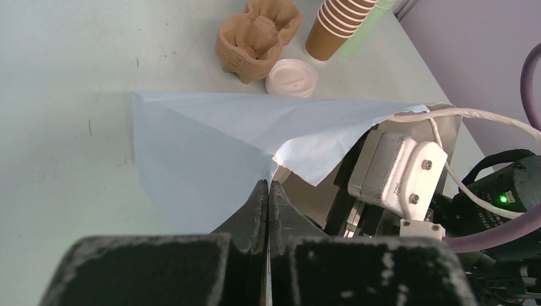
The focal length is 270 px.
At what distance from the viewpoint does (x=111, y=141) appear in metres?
0.380

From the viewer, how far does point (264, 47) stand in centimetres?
50.7

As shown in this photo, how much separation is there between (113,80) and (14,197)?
205 mm

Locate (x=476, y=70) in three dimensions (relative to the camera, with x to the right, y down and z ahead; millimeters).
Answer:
(573, -234, 758)

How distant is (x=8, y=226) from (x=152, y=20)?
39.6 cm

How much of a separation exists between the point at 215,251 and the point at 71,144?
41.8cm

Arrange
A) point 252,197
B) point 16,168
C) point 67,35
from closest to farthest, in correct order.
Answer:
point 252,197 → point 16,168 → point 67,35

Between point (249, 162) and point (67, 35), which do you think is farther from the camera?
point (67, 35)

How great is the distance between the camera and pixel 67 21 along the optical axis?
441 mm

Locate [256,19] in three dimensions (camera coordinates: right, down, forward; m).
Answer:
(-0.027, -0.245, 0.495)

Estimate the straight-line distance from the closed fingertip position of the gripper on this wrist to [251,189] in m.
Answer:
0.015

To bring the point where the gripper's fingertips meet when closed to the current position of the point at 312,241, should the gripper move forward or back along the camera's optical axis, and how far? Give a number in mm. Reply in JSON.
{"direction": "back", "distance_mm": 116}

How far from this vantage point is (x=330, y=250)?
3.2cm

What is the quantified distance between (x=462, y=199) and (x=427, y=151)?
7.8 cm

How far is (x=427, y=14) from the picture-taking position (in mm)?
858

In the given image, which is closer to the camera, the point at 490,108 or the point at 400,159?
the point at 400,159

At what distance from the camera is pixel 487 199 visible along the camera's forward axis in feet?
0.564

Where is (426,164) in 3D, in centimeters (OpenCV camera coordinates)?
(8.2, 0.6, 14.5)

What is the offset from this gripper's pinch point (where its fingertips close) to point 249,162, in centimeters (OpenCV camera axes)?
(-1.1, -1.3, 0.9)

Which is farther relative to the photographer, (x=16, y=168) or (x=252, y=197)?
(x=16, y=168)

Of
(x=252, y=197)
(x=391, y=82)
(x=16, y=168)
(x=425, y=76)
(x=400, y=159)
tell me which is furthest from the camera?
(x=425, y=76)

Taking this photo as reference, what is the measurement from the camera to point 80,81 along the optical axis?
15.86 inches

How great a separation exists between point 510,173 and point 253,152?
15.4cm

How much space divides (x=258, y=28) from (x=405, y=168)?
0.429 metres

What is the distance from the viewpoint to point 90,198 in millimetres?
340

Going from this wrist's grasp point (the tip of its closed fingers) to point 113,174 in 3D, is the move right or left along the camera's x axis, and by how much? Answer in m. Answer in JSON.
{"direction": "left", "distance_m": 0.208}

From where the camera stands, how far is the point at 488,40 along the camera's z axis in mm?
728
